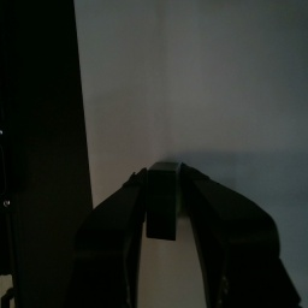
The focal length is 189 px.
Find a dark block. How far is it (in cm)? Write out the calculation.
Location: (164, 200)
Opposite edges: (147, 199), (176, 201)
Size in pixels = √((176 − 147)² + (201 − 199)²) = 29 px
Actual size ≈ 1.9 cm
Depth = focal length × actual size ÷ size in pixels = 189 × 1.9 ÷ 29 = 12.4 cm
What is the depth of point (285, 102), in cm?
14.0
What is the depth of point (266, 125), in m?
0.144
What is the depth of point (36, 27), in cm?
18.4
